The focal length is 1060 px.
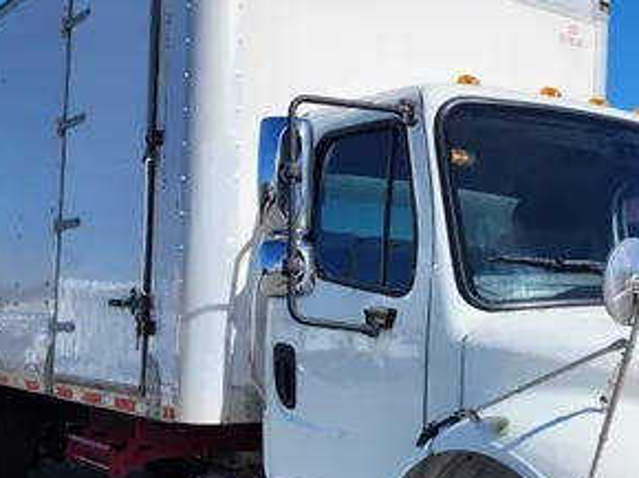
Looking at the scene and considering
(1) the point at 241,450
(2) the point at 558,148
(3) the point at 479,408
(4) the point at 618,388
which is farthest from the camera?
(1) the point at 241,450

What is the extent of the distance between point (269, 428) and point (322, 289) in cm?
73

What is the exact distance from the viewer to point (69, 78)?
627 centimetres

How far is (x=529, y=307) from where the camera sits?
11.3ft

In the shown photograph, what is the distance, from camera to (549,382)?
3.13 m

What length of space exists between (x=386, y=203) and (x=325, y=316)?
547mm

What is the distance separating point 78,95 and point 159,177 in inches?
54.3

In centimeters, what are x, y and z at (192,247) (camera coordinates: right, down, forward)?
(-53, 4, 464)

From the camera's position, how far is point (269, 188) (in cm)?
463

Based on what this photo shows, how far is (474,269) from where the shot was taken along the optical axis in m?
3.54

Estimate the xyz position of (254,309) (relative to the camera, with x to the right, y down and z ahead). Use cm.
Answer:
(-28, 31, 465)

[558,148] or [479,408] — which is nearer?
[479,408]

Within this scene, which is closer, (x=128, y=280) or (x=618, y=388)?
(x=618, y=388)

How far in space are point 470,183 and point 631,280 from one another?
46.5 inches

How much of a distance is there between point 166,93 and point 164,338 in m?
1.10

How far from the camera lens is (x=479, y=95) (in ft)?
12.7

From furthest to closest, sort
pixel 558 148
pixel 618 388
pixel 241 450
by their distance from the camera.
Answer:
1. pixel 241 450
2. pixel 558 148
3. pixel 618 388

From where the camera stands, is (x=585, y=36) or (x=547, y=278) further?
(x=585, y=36)

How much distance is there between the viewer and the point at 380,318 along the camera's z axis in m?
3.75

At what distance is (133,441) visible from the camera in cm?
577

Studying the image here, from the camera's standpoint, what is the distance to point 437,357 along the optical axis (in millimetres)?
3516

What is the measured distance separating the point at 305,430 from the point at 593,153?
1574 millimetres

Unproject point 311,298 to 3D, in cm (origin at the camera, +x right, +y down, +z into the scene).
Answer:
(-3, 23, 419)
